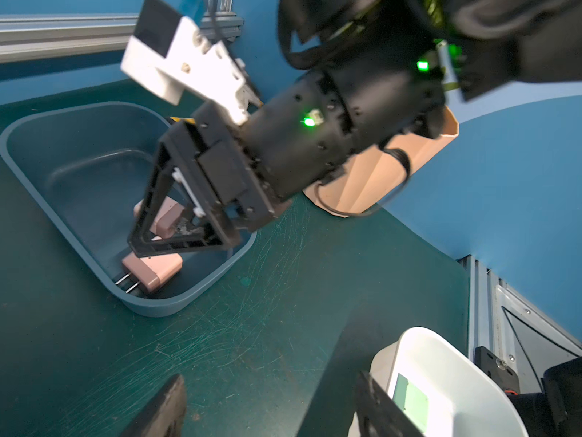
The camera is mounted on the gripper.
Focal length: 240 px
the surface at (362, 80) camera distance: 0.128m.
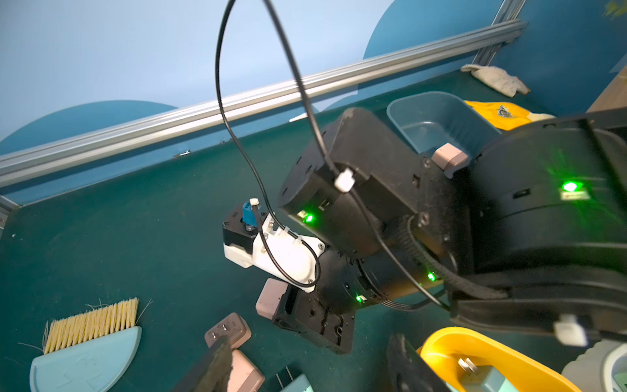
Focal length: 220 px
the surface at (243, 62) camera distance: 0.403m.
